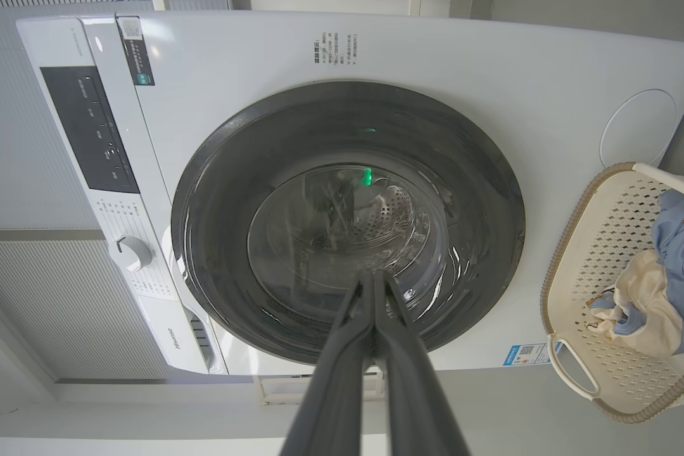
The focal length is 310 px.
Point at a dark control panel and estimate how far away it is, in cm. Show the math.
Position in the image: (89, 127)
Endpoints: (67, 66), (114, 191)
Size in the image = sqrt((114 - 67)^2 + (191 - 66)^2) = 134 px
True size: about 14.8 cm
Distance from the camera = focal length * true size / size in the image = 310 * 14.8 / 134 = 34.2 cm
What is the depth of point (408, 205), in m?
0.472
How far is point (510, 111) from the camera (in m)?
0.372
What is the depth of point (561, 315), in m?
0.483
